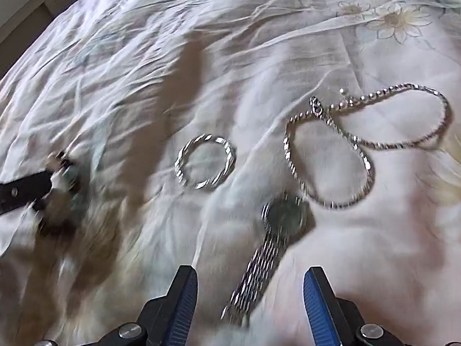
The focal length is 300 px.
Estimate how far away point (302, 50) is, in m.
0.21
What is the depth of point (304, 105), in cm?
18.9
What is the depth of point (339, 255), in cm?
14.0
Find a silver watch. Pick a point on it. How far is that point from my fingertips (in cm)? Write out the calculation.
Where the fingertips would meet: pixel (252, 280), depth ≈ 12.9 cm
Silver watch: pixel (284, 215), depth ≈ 16.1 cm
Forward = object depth - fingertip depth = 16.1 - 12.9 = 3.2 cm
Right of the fingertips ≈ 1.8 cm
Down from the fingertips ≈ -2.7 cm
Straight-line distance = sqrt(forward^2 + right^2 + down^2) = sqrt(3.2^2 + 1.8^2 + (-2.7)^2) = 4.6 cm
